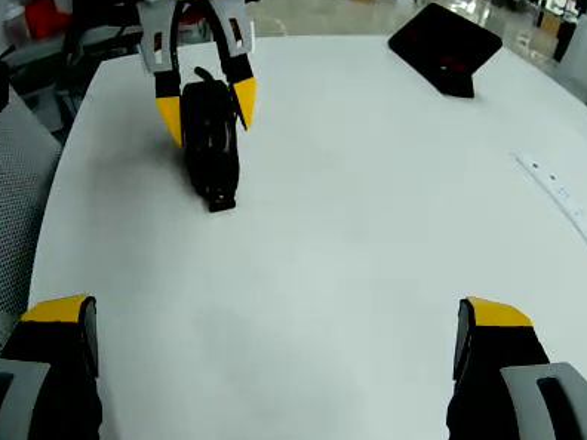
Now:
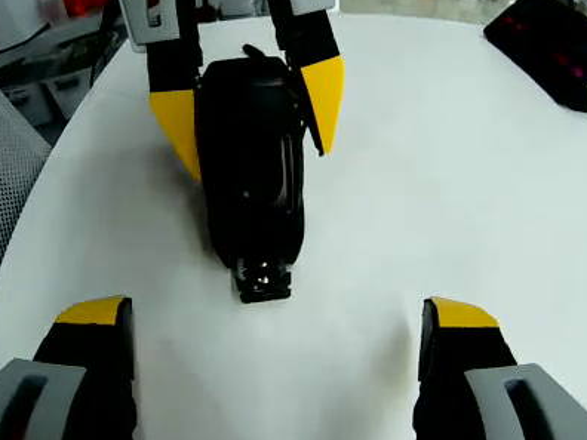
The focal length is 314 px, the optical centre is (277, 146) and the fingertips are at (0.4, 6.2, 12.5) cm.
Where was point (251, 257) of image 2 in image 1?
[212, 182]
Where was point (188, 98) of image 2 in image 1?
[176, 101]
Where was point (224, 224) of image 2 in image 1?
[196, 164]
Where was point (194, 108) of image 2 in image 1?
[179, 106]
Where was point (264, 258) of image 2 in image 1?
[219, 186]
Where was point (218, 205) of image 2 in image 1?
[192, 156]
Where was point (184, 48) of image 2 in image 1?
[173, 74]
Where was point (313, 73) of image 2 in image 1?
[240, 87]
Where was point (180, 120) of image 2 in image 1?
[172, 113]
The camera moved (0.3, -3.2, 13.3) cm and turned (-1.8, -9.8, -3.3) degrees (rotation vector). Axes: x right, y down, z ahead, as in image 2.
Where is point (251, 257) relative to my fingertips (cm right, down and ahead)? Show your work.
Same point in image 1: (212, 182)
Lens distortion: small
Corrected for the turn = (212, 182) rotated by (1.8, 9.8, 3.3) degrees = (265, 169)
Shift in y = 169 − 257 = -88 px
Pixels from centre = 169 − 146 = 23 px
Depth = (focal length × move down − pixels from centre × move ahead) ÷ shift = (314 × (-3.2) − 23 × 13.3) ÷ (-88) = (-1004.8 − 305.9) ÷ (-88) = -1310.7 ÷ (-88) = 14.9 cm
Right of the camera ≈ -1.3 cm
Down from the camera ≈ 5.5 cm
Offset = (right, down, depth) − fingertips = (-1.3, 5.5, 14.9) − (0.4, 6.2, 12.5) = (-1.7, -0.7, 2.4) cm
Would the fingertips close on that exact spot? no
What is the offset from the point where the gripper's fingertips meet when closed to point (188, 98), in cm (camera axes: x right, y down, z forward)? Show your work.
Same point in image 1: (176, 101)
Lens distortion: small
Corrected for the turn = (176, 101) rotated by (1.8, 9.8, 3.3) degrees = (235, 89)
Shift in x = 235 − 188 = 47 px
Pixels from centre = 235 − 277 = -42 px
Depth = (focal length × move right − pixels from centre × move ahead) ÷ shift = (314 × 0.3 − (-42) × 13.3) ÷ 47 = (94.2 − (-558.6)) ÷ 47 = 652.8 ÷ 47 = 13.9 cm
Right of the camera ≈ -4.1 cm
Down from the camera ≈ -2.2 cm
Offset = (right, down, depth) − fingertips = (-4.1, -2.2, 13.9) − (0.4, 6.2, 12.5) = (-4.5, -8.4, 1.4) cm
Would the fingertips close on that exact spot? no
